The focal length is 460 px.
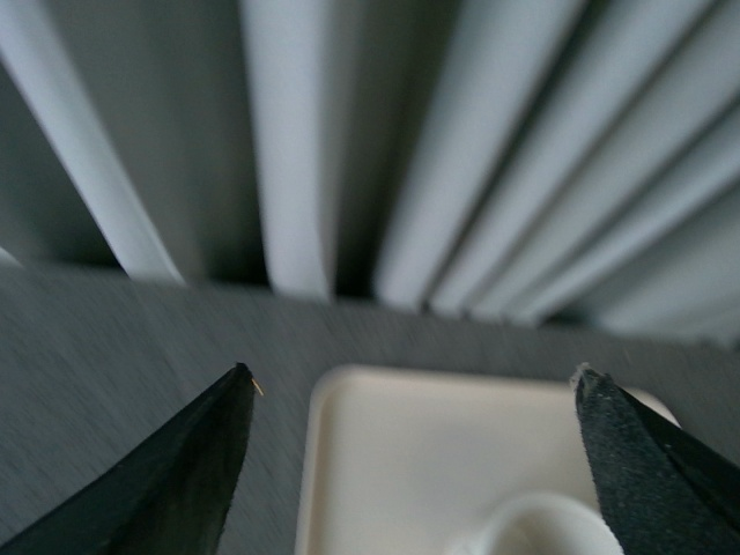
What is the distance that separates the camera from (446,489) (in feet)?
1.17

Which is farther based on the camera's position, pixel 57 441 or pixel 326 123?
pixel 57 441

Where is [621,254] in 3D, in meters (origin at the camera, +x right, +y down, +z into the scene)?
(0.188, -0.022, 0.342)

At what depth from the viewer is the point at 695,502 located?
0.07m

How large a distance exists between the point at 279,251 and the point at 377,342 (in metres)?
0.13

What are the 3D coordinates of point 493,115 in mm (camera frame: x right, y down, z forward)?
(69, -94, 256)

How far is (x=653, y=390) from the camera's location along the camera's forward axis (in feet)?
1.40

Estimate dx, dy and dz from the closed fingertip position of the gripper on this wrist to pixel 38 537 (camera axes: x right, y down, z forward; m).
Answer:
(-0.050, 0.010, -0.044)

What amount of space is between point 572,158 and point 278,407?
0.918 ft

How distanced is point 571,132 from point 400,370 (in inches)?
9.29

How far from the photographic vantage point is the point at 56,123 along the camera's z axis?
26.0 cm

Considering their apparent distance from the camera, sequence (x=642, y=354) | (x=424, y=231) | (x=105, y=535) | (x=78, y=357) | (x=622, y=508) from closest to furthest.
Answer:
(x=105, y=535) < (x=622, y=508) < (x=424, y=231) < (x=78, y=357) < (x=642, y=354)

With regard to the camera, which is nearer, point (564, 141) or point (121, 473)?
point (121, 473)

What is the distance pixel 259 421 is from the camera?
0.37 m

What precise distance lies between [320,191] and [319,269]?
7.7cm

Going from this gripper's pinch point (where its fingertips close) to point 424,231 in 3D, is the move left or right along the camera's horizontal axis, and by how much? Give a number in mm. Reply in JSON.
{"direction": "right", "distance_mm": 32}

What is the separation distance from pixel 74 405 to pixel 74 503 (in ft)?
1.16

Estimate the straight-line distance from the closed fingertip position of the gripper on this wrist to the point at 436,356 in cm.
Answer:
32.8

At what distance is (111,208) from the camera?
31.9cm

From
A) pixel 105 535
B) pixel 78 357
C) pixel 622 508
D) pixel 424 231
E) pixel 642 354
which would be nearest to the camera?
pixel 105 535

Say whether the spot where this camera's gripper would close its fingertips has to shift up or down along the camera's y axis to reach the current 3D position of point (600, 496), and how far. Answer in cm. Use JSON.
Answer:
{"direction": "down", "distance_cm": 2.0}

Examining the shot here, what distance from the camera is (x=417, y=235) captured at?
1.129 feet

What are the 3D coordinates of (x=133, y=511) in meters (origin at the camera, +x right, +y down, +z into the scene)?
(-0.031, 0.030, 0.061)

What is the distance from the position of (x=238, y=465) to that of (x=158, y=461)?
0.03 metres

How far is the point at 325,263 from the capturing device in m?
0.36

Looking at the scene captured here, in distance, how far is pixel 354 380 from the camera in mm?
394

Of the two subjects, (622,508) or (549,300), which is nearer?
(622,508)
